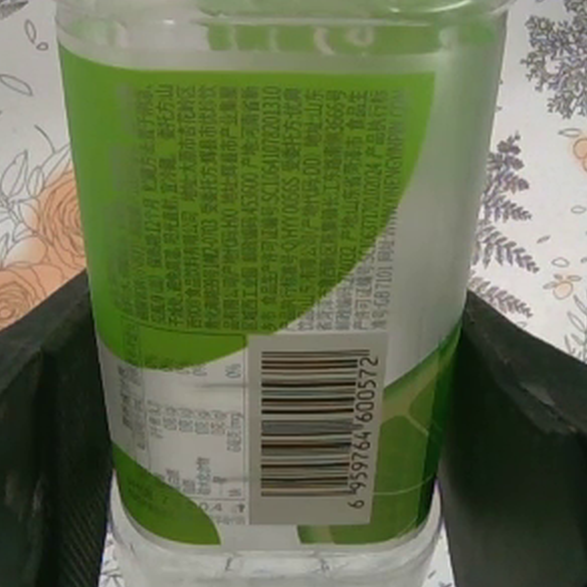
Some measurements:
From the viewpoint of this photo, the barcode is 0.100 meters away.
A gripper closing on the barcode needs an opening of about 0.016 meters.
